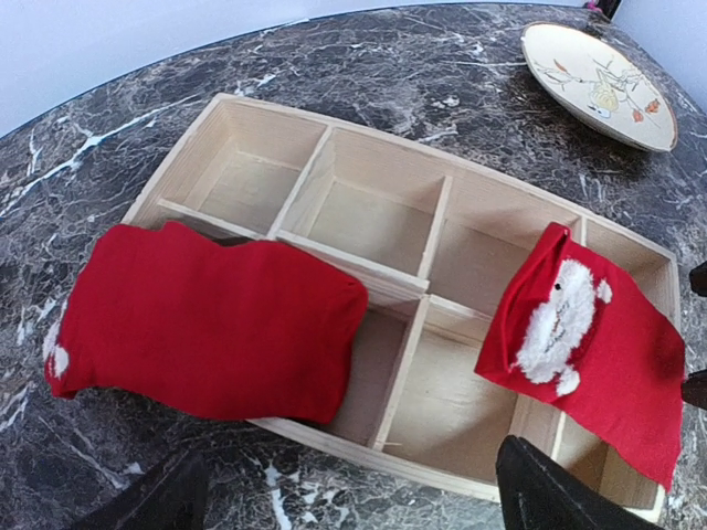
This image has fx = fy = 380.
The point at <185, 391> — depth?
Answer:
Its depth is about 0.128 meters.
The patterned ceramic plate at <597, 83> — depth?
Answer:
Its depth is about 0.314 meters.
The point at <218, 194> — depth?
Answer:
Its depth is about 0.238 meters.
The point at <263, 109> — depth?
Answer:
Its depth is about 0.206 meters.
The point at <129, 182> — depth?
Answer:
Its depth is about 0.245 meters.
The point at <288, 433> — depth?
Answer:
Its depth is about 0.134 meters.
